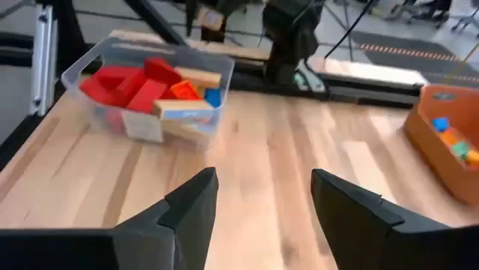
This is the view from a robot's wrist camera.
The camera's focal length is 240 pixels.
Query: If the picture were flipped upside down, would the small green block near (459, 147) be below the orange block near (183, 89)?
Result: No.
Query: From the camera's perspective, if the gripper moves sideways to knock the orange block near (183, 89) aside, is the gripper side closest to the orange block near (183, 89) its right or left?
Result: Left.
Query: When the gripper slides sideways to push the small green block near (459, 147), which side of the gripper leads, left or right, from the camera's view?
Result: Right.
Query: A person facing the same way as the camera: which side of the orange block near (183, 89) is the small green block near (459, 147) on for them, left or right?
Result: Right.
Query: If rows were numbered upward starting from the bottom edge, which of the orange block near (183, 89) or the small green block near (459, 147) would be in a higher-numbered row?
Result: The orange block.
